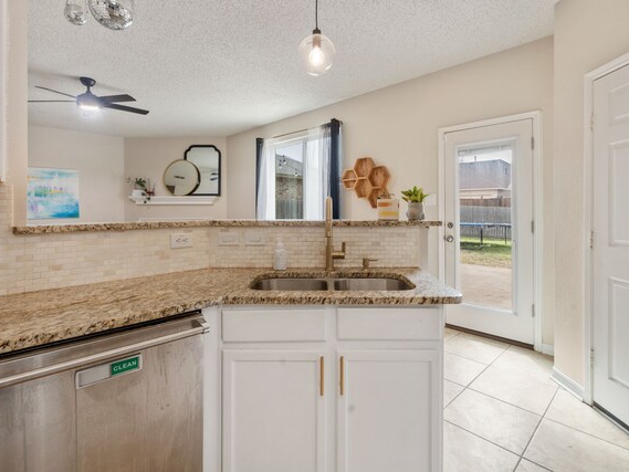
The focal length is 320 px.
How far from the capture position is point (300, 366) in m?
1.21

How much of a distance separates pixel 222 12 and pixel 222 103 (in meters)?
1.89

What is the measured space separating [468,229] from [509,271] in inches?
19.7

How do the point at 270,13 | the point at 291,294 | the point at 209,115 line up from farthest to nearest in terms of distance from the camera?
the point at 209,115 → the point at 270,13 → the point at 291,294

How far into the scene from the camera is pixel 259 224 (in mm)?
1790

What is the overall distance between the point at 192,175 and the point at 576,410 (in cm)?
585

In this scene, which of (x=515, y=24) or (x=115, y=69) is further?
(x=115, y=69)

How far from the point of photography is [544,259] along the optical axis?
102 inches

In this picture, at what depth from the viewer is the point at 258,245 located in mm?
1814

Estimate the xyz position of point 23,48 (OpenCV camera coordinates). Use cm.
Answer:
(-115, -75, 132)

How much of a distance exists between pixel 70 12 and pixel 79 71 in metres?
2.41

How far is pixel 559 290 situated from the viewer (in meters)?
2.14

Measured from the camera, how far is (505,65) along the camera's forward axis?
109 inches

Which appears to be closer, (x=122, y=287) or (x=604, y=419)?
(x=122, y=287)

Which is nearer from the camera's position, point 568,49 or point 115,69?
point 568,49

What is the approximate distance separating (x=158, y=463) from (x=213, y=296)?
54 centimetres

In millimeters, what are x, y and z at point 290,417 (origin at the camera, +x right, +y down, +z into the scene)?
(-89, 675, 1205)

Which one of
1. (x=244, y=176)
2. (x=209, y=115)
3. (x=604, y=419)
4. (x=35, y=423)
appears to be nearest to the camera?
(x=35, y=423)

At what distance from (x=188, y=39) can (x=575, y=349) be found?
3.63 m

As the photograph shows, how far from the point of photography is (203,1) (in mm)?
2228

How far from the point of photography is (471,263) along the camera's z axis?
2982mm

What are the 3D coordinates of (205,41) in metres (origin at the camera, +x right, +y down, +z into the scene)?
(-0.90, -1.61, 2.70)

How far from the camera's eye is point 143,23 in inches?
97.3
